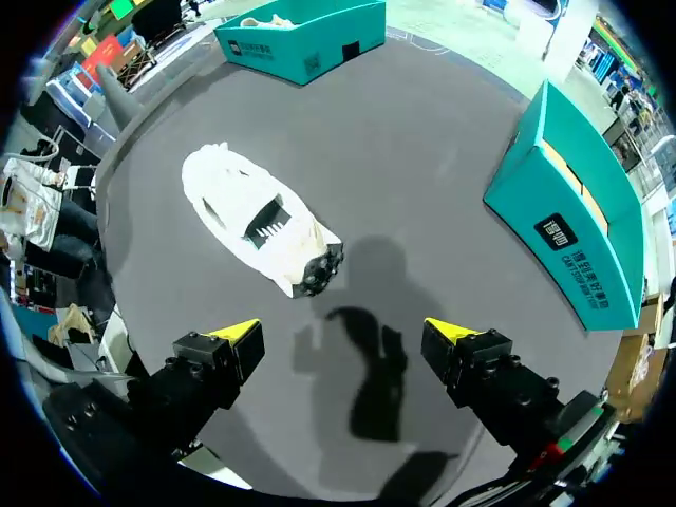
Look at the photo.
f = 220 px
What's the range from the camera to pixel (x=412, y=77)? Reply in plain English.
The distance from the camera to pixel (x=412, y=77) comes out to 366 millimetres.
Pixel (x=297, y=73) nearer to the lens than pixel (x=227, y=293)? Reply YES or NO.
NO
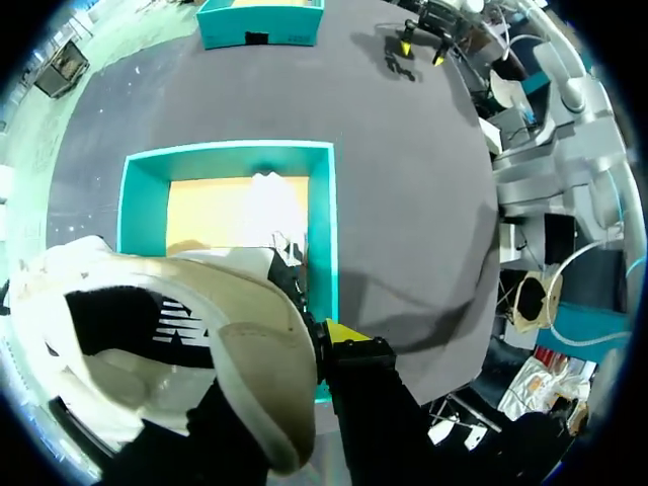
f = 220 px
What's the range from the camera to pixel (x=425, y=163)? Reply in plain English.
The distance from the camera to pixel (x=425, y=163) comes out to 448 millimetres.
Pixel (x=348, y=259) nearer to the lens than pixel (x=480, y=268)? Reply YES or NO.
YES
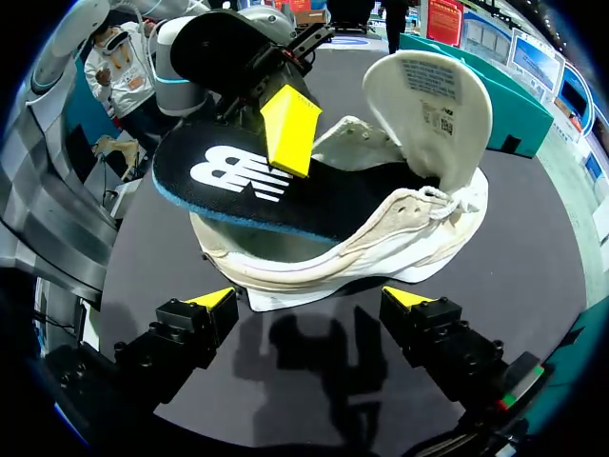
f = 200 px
What's the range from the camera to pixel (x=428, y=224)? Reply in plain English.
The distance from the camera to pixel (x=428, y=224) comes out to 113 millimetres.
The insole at pixel (x=276, y=196) nearer to the lens than pixel (x=245, y=325)? Reply YES or NO.
YES
